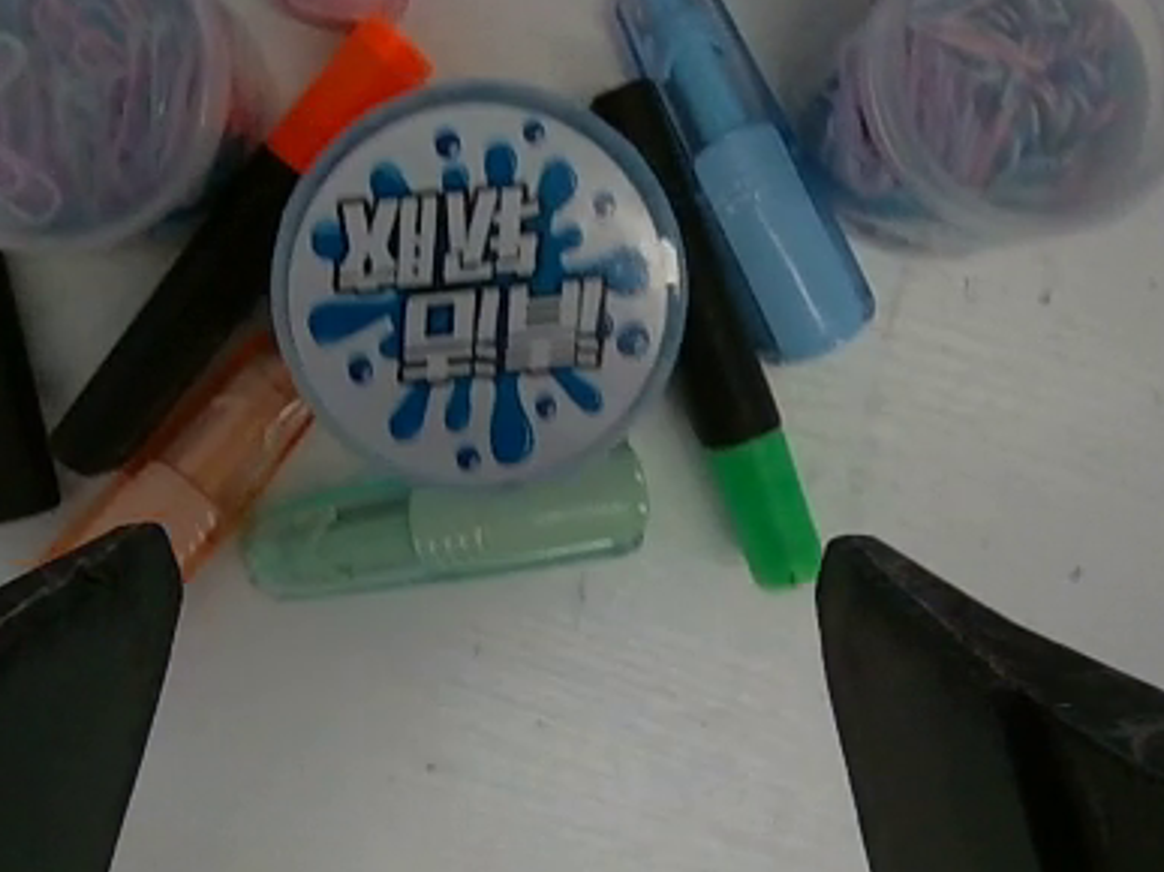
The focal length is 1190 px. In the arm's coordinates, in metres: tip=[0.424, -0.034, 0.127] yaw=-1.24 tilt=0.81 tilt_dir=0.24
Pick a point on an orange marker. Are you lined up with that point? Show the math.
Orange marker: at (212, 287)
Where the gripper would land if lowered vertically: (478, 515)
Offset right in the picture ≈ -0.048 m
Offset up in the picture ≈ 0.038 m
Picture right, in the arm's axes = (cos(yaw), sin(yaw)) = (cos(-1.24), sin(-1.24)) = (0.325, -0.946)
Picture up, in the arm's axes = (-sin(yaw), cos(yaw)) = (0.946, 0.325)
Move = offset right · picture right + offset up · picture up = -0.048 · (0.325, -0.946) + 0.038 · (0.946, 0.325) = (0.020, 0.058) m
New position = tip + move = (0.424, -0.034) + (0.020, 0.058) = (0.444, 0.024) m
Distance to move = √(0.020² + 0.058²) = 0.061 m
Lined up (within 0.02 m)? 0.061 ≥ 0.02, so no
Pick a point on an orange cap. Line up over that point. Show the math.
Orange cap: at (380, 67)
Where the gripper would land if lowered vertically: (478, 515)
Offset right in the picture ≈ -0.016 m
Offset up in the picture ≈ 0.079 m
Picture right, in the arm's axes = (cos(yaw), sin(yaw)) = (cos(-1.24), sin(-1.24)) = (0.325, -0.946)
Picture up, in the arm's axes = (-sin(yaw), cos(yaw)) = (0.946, 0.325)
Move = offset right · picture right + offset up · picture up = -0.016 · (0.325, -0.946) + 0.079 · (0.946, 0.325) = (0.070, 0.041) m
New position = tip + move = (0.424, -0.034) + (0.070, 0.041) = (0.494, 0.007) m
Distance to move = √(0.070² + 0.041²) = 0.081 m
Lined up already (within 0.02 m)? 0.081 ≥ 0.02, so no
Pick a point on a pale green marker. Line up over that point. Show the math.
Pale green marker: at (365, 536)
Where the gripper would land if lowered vertically: (478, 515)
Offset right in the picture ≈ -0.021 m
Offset up in the picture ≈ -0.013 m
Picture right, in the arm's axes = (cos(yaw), sin(yaw)) = (cos(-1.24), sin(-1.24)) = (0.325, -0.946)
Picture up, in the arm's axes = (-sin(yaw), cos(yaw)) = (0.946, 0.325)
Move = offset right · picture right + offset up · picture up = -0.021 · (0.325, -0.946) + (-0.013) · (0.946, 0.325) = (-0.019, 0.016) m
New position = tip + move = (0.424, -0.034) + (-0.019, 0.016) = (0.405, -0.018) m
Distance to move = √((-0.019)² + 0.016²) = 0.025 m
Lined up already (within 0.02 m)? 0.025 ≥ 0.02, so no
